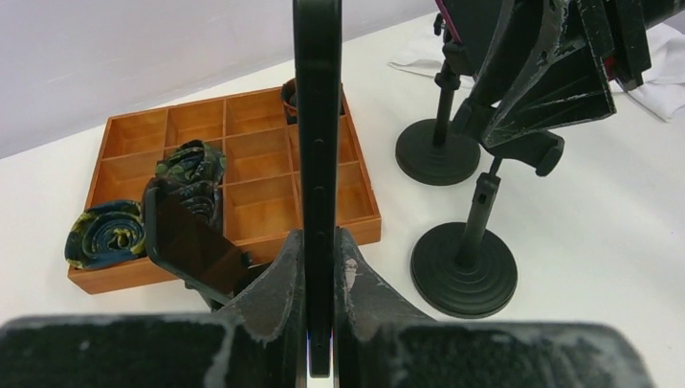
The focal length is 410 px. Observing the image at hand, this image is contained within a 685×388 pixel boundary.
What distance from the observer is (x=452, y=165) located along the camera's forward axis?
537 mm

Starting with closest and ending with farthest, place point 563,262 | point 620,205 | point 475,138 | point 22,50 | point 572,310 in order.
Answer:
point 475,138, point 572,310, point 563,262, point 620,205, point 22,50

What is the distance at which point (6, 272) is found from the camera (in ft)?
1.62

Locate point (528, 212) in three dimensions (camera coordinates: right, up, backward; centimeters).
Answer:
(22.3, -2.2, -50.5)

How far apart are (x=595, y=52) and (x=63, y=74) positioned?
66.4 cm

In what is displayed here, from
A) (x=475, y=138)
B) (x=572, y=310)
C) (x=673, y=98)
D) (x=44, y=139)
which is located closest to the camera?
(x=475, y=138)

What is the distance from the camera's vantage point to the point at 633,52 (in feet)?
0.76

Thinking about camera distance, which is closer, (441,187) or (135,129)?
(441,187)

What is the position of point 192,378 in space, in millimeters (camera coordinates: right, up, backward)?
(-11, -14, -31)

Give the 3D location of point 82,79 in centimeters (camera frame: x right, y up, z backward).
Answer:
(-39.4, 17.4, -60.4)

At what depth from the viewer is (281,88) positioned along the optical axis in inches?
22.17

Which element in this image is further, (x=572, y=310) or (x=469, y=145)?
(x=469, y=145)

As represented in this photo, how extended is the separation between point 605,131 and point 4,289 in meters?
0.80

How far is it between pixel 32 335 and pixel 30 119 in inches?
29.34

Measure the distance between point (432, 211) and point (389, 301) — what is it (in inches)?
17.45

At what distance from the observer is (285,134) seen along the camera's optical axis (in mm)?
557

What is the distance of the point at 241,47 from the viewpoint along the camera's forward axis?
686mm

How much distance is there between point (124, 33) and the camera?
586 millimetres

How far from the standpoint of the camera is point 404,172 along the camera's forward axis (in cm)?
55.3

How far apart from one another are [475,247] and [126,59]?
566 millimetres

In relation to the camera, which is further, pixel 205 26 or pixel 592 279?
pixel 205 26

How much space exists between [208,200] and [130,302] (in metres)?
0.14

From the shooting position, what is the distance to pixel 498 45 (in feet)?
0.92
